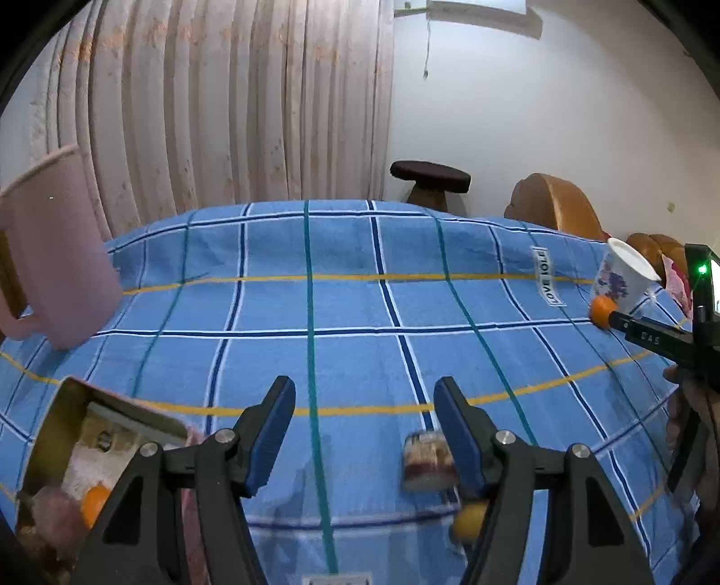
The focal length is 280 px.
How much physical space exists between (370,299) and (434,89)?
2480 millimetres

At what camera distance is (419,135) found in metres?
2.078

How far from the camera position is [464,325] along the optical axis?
0.848 feet

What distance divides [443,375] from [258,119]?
1.324m

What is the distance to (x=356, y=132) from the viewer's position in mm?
1735

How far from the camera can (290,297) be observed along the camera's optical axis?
0.896 feet

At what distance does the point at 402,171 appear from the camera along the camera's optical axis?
5.970ft

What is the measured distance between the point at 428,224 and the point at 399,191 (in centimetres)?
231.2

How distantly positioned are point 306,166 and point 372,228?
4.407ft

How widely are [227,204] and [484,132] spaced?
2.103m

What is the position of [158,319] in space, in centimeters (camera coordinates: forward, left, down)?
(23.5, 21.6, 1.0)

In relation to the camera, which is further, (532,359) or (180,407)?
(532,359)

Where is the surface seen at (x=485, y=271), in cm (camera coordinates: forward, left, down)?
(31.6, -15.2, -4.8)

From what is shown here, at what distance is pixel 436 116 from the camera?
1.917m

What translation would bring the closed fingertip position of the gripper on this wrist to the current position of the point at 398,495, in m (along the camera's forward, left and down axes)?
(0.007, -0.021, 0.075)

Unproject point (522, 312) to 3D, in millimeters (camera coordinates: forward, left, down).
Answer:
(281, -184, 3)

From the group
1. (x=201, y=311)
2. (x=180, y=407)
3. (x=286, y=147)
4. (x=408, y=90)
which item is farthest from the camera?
(x=408, y=90)

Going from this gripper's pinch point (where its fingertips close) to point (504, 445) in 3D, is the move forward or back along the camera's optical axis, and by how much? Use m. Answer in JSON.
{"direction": "back", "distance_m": 0.061}

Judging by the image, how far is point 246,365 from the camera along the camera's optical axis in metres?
0.205

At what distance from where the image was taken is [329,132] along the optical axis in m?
1.475

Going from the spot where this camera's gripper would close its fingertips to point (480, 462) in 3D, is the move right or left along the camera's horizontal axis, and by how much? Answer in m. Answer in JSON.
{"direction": "right", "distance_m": 0.035}

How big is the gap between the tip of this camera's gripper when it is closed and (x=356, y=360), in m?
0.088

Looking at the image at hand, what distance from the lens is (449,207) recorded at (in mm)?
2159

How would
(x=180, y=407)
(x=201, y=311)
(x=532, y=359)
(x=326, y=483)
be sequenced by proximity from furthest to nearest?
1. (x=201, y=311)
2. (x=532, y=359)
3. (x=180, y=407)
4. (x=326, y=483)

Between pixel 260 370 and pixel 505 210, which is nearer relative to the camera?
pixel 260 370

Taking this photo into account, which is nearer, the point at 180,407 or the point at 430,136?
the point at 180,407

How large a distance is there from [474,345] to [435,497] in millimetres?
143
